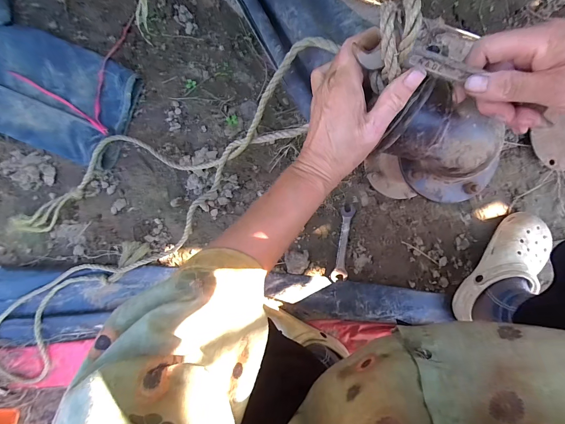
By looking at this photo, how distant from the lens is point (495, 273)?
516mm

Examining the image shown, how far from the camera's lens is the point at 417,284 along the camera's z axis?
23.08 inches

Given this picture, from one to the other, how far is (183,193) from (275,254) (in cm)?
38.3

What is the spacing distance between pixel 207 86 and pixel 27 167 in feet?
1.236

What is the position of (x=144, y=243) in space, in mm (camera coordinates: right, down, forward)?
(-281, 64, 569)

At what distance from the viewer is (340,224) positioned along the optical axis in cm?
57.1

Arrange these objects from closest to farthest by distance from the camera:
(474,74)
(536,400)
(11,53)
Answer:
(536,400) → (474,74) → (11,53)

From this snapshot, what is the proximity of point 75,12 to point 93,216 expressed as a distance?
0.381 m

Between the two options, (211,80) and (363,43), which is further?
(211,80)

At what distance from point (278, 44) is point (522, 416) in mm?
387

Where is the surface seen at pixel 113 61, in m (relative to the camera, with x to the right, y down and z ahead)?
(-0.317, -0.284, 0.531)

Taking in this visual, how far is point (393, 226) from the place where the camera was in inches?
22.75

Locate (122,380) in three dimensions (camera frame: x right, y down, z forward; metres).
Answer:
(-0.087, 0.092, 0.152)

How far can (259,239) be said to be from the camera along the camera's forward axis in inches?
9.07

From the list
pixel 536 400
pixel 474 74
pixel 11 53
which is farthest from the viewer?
pixel 11 53

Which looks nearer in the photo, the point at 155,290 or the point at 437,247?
the point at 155,290

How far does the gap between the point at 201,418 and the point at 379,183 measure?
0.499 metres

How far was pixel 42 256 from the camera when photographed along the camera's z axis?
0.584 metres

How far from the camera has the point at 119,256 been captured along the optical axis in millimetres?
568

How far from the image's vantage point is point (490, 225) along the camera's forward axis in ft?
1.905

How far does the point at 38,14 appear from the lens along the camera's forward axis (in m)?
0.521

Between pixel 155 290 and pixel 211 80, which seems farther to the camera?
pixel 211 80

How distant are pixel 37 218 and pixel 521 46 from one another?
732mm
